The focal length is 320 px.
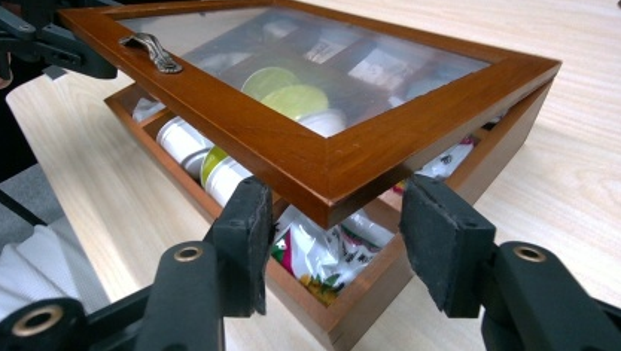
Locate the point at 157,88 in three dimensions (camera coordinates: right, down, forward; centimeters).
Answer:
(-5.9, -3.4, 12.5)

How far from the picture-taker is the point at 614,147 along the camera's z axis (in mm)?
213

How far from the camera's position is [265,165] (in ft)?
0.276

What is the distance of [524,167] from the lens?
0.702 ft

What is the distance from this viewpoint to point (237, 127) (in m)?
0.095

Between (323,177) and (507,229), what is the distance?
0.159 meters

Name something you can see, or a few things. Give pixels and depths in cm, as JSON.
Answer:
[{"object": "curved metal handle", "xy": [152, 51], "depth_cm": 15.2}]

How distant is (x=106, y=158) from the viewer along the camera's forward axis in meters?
0.290

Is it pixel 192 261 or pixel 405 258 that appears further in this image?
pixel 405 258

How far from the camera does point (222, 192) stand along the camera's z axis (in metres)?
0.180

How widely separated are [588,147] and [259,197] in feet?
0.796

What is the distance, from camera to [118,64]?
0.160 meters

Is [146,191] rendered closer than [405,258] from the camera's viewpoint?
No

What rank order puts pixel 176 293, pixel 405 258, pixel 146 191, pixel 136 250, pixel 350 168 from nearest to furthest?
pixel 176 293
pixel 350 168
pixel 405 258
pixel 136 250
pixel 146 191

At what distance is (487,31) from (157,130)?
330 mm

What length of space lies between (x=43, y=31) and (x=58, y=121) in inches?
7.73

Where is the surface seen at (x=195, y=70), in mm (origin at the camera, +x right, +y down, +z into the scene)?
(-52, -47, 145)

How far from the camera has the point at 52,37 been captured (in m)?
0.195
